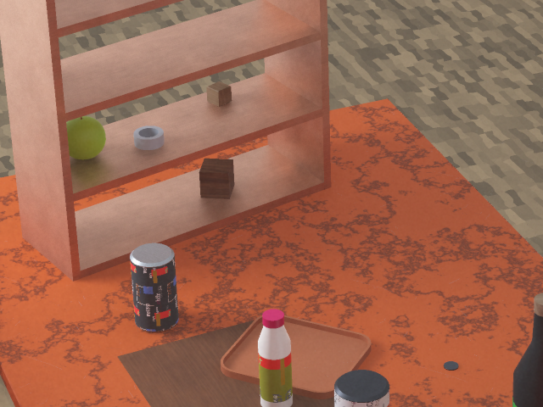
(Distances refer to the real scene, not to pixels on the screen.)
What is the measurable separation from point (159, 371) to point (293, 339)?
0.207 m

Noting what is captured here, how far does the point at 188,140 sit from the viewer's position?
323.6cm

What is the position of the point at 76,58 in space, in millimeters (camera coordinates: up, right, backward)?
(228, -307, -3191)

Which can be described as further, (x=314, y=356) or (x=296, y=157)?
(x=296, y=157)

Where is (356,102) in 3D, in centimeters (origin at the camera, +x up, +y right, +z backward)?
(26.7, 22.4, -532.0)

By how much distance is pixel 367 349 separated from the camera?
2.950 metres

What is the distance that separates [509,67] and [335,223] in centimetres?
227.7

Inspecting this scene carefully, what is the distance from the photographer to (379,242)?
3.237 metres

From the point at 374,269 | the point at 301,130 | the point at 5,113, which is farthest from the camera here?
the point at 5,113

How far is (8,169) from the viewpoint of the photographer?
16.611ft

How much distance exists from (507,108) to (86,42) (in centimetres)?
123.6

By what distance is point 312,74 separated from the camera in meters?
3.309

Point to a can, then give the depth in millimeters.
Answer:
[154, 287], 2986 millimeters

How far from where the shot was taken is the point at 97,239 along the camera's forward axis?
3.247 metres

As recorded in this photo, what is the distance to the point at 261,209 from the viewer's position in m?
3.330

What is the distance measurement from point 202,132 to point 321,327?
42.9cm

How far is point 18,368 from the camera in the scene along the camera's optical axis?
2959mm

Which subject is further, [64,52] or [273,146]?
[64,52]
